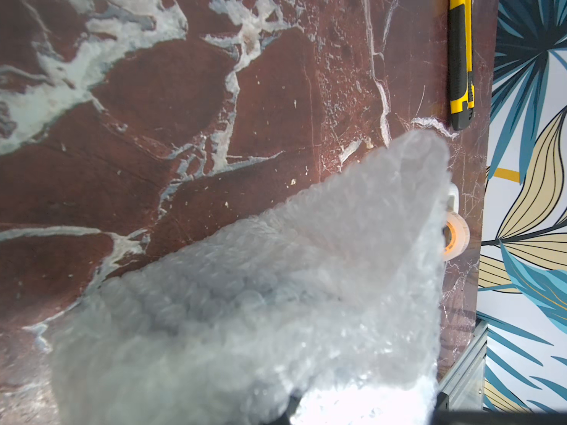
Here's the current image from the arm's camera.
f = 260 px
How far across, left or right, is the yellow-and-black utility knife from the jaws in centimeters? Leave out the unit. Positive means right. 24.1
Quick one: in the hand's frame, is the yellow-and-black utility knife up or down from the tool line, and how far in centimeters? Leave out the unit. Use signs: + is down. -9.5
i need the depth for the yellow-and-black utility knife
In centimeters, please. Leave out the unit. 29.9
